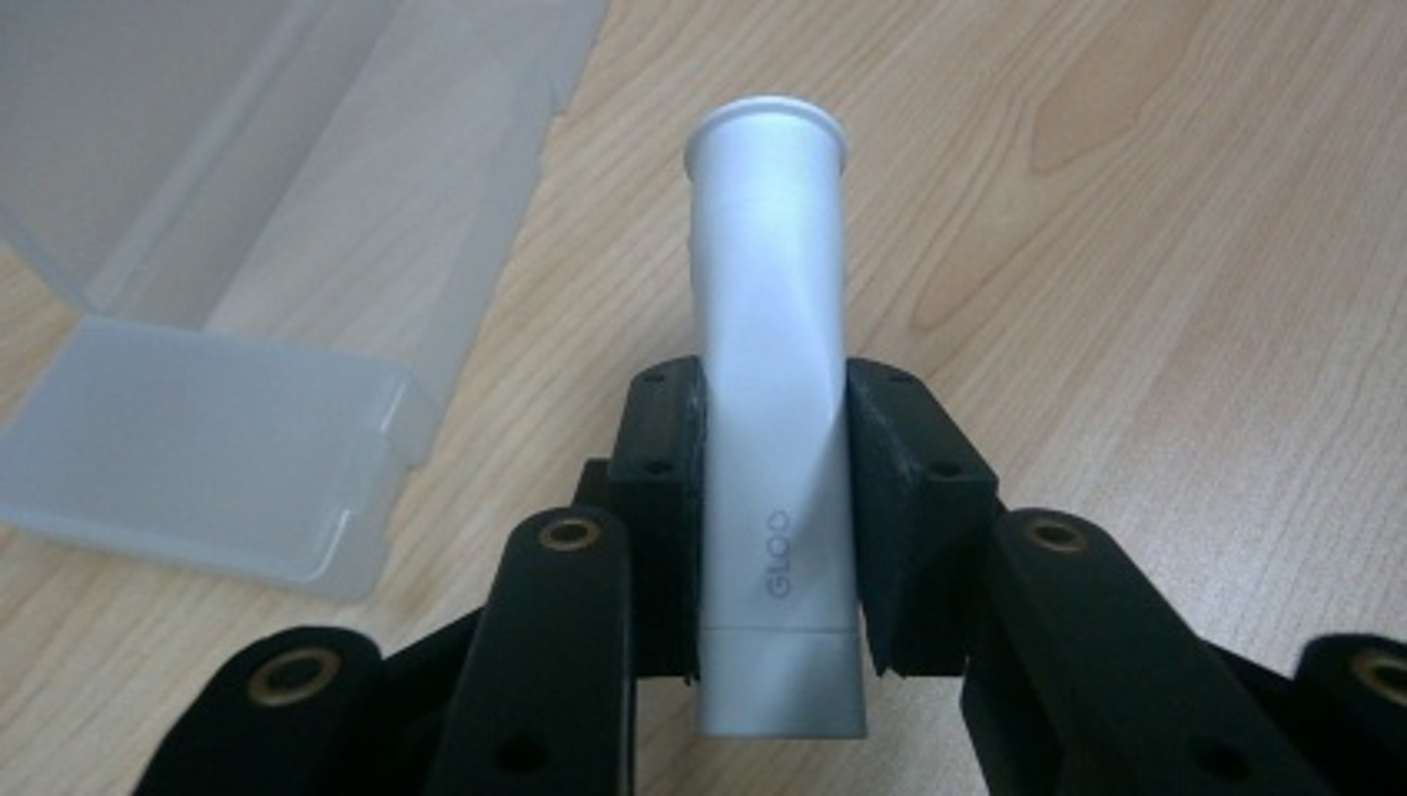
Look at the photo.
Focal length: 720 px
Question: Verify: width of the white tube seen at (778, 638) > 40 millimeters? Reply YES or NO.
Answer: NO

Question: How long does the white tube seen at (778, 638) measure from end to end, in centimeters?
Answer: 8.9 centimeters

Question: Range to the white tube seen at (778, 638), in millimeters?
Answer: 86 millimeters

